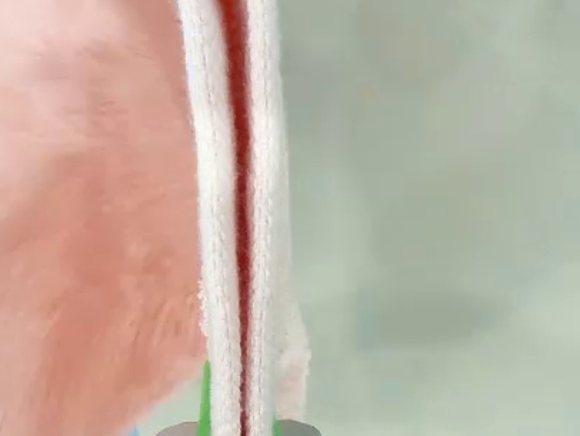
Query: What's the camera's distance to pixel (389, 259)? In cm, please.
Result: I'd say 47.9 cm.
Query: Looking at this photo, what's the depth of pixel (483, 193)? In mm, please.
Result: Its depth is about 452 mm.
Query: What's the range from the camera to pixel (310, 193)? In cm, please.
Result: The depth is 48.0 cm.
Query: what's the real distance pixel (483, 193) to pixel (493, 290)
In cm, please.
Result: Straight line: 9.3 cm.
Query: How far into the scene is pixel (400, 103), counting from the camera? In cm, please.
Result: I'd estimate 45.1 cm.
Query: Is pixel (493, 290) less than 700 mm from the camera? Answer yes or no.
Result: Yes
